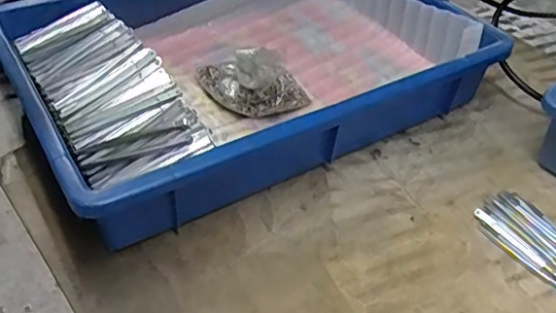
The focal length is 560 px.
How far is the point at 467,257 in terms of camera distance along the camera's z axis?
0.445m

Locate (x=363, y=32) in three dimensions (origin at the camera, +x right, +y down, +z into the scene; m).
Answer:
(0.098, -0.143, 0.647)

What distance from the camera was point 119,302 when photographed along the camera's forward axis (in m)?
0.390

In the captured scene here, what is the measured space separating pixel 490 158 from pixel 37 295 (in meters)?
0.401

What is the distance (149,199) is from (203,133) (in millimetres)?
62

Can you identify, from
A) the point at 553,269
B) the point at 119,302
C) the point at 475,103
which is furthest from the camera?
the point at 475,103

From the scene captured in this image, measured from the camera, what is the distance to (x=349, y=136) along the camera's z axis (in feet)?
1.581

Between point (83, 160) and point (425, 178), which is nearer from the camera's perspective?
point (83, 160)

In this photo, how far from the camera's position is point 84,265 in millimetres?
411

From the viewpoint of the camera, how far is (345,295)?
16.26 inches

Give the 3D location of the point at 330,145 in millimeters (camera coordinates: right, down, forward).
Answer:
(44, -9, 473)

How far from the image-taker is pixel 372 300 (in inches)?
16.21

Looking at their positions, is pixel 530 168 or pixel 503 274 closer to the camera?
pixel 503 274

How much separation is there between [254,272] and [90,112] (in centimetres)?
17.5

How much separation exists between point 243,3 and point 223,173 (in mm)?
295

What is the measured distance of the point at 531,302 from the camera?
0.418 m

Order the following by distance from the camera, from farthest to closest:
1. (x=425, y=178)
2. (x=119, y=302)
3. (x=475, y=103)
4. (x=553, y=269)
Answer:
(x=475, y=103) > (x=425, y=178) > (x=553, y=269) > (x=119, y=302)

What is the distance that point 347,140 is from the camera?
19.12 inches

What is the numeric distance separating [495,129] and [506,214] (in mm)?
117

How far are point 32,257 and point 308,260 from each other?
0.672ft

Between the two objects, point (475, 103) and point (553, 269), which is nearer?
point (553, 269)

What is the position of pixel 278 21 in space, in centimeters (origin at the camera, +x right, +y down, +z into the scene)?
(0.1, -15.7, 65.6)

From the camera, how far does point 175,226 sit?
1.435 ft
